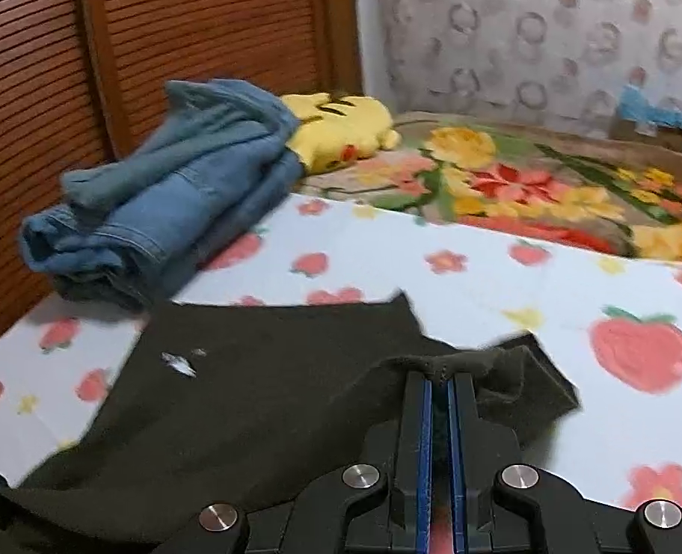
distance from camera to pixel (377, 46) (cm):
189.3
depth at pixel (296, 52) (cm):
115.2
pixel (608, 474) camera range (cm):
18.0
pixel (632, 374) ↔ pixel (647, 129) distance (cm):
150.6
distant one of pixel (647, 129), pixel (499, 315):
pixel (647, 129)
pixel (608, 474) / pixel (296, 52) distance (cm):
121.0
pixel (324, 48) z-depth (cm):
122.6
